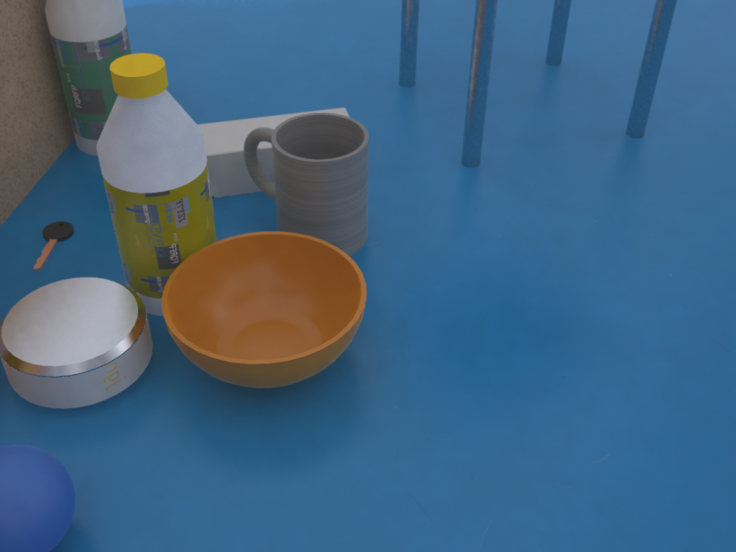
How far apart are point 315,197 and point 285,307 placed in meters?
0.076

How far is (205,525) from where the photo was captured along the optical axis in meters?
0.429

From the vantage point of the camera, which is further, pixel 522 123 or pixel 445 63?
pixel 445 63

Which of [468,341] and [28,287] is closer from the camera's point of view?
[468,341]

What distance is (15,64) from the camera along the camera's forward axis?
0.623m

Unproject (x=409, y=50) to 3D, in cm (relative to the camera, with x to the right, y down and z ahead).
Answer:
(3.8, -20.7, 78.0)

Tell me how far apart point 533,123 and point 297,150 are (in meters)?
0.249

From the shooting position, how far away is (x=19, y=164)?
0.642m

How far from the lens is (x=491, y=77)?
2.696 feet

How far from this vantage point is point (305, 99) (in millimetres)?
783

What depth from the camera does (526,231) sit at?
0.627 meters

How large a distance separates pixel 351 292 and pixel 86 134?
0.304 m

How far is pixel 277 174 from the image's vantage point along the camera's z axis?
1.873 feet

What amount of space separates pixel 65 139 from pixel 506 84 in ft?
1.324

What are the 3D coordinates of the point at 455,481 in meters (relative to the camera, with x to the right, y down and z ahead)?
(0.046, 0.110, 0.452)

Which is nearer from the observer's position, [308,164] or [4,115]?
[308,164]

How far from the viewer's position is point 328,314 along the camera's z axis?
53.6 centimetres
